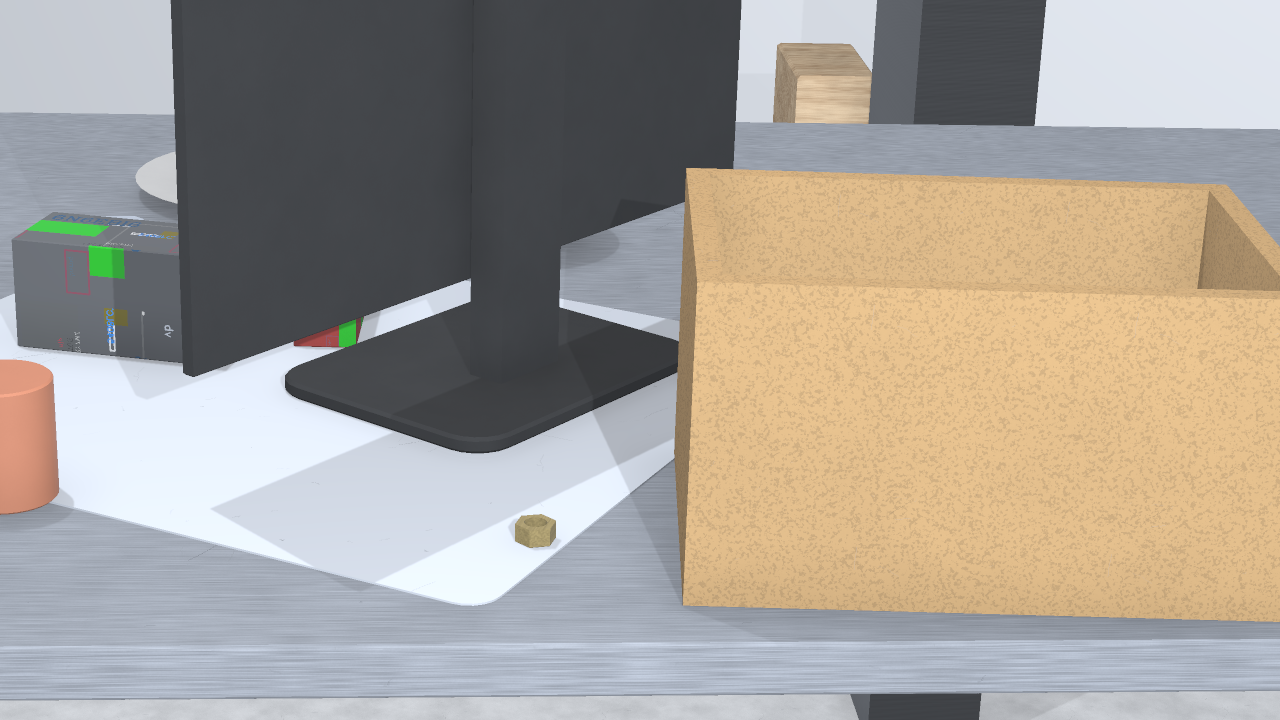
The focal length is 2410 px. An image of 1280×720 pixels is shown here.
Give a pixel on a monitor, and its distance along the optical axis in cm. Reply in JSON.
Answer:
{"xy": [436, 191], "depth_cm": 140.3}

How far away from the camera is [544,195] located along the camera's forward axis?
1444 mm

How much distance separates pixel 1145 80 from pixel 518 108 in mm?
2623

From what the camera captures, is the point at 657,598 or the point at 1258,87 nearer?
the point at 657,598

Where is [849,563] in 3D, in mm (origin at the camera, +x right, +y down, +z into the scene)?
(104, 101, 1193)

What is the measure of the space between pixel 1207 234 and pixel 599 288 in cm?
48.3

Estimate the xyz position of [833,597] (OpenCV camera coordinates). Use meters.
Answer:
(0.096, 0.118, 1.199)

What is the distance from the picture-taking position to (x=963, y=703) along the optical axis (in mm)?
2812

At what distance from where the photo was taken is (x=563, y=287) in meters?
1.665

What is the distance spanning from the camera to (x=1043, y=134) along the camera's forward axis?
6.906 feet

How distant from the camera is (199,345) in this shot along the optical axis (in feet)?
4.181

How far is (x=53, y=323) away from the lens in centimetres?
150.4

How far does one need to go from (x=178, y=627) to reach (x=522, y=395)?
0.333 meters

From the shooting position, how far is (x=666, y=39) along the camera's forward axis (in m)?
1.555

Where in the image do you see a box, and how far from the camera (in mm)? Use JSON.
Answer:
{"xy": [99, 286], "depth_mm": 1489}

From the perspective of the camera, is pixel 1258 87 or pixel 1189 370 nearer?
pixel 1189 370

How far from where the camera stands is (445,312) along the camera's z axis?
157.3cm

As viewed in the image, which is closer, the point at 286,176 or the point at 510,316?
the point at 286,176

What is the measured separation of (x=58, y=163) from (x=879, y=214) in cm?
83.8
